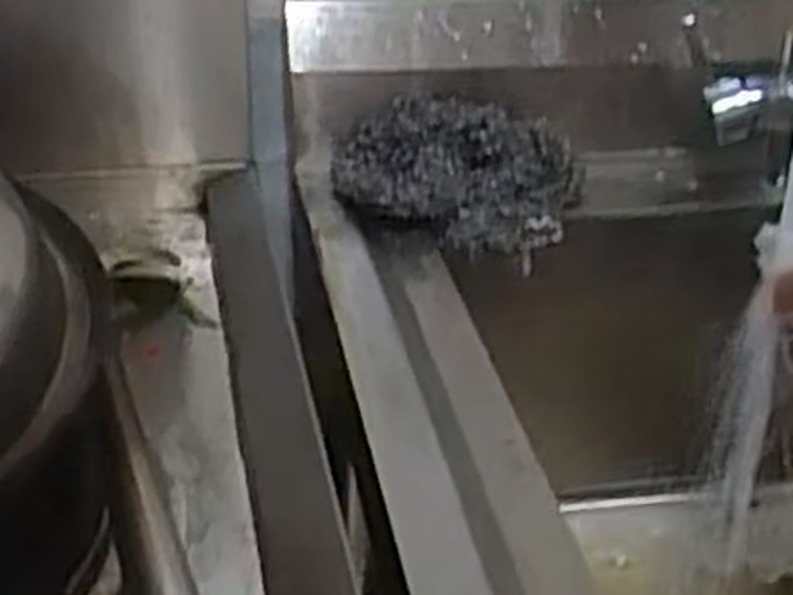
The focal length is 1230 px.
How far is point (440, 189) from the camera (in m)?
0.75
